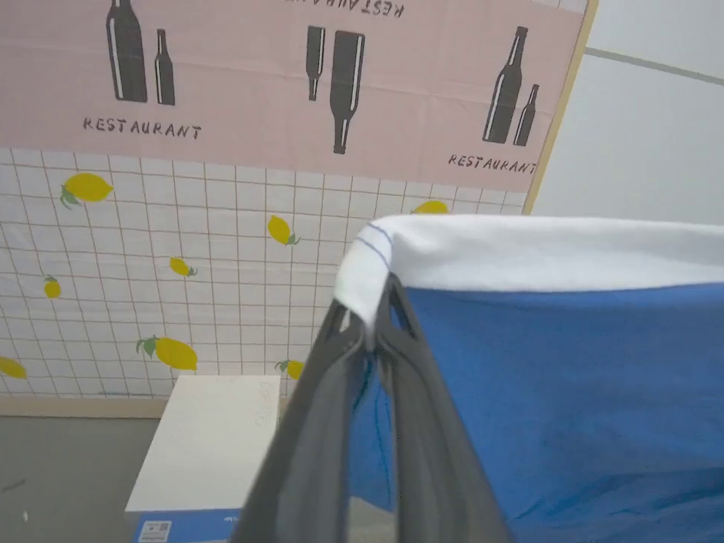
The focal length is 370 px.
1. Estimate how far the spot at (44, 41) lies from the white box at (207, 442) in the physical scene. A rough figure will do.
68 cm
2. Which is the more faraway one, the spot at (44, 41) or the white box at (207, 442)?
the white box at (207, 442)
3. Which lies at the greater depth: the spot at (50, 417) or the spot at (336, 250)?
the spot at (50, 417)
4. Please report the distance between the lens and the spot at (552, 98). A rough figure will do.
62 cm
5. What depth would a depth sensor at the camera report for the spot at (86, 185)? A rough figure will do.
57 cm
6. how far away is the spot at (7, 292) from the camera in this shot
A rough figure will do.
64 cm
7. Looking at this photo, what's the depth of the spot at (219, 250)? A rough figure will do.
66 cm
